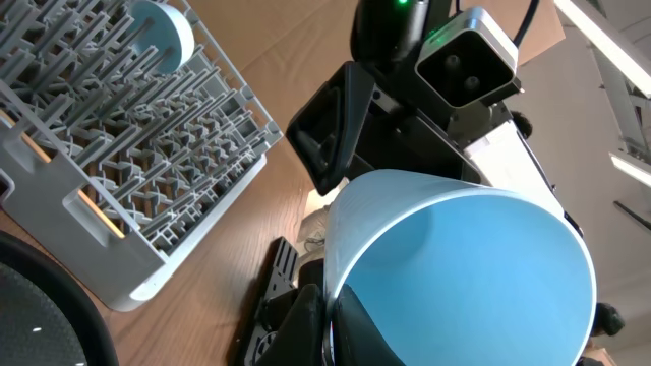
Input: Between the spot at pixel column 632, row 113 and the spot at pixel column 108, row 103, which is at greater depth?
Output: The spot at pixel column 632, row 113 is farther.
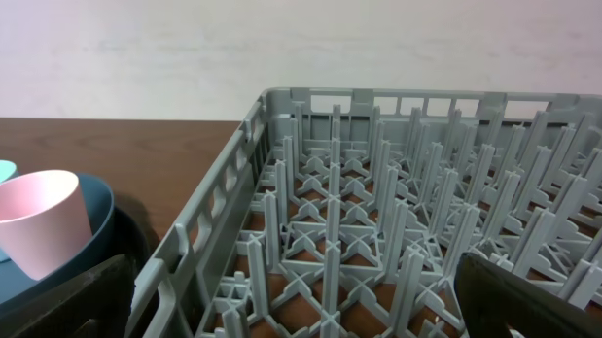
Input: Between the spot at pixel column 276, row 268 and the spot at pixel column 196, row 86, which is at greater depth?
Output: The spot at pixel column 196, row 86 is farther.
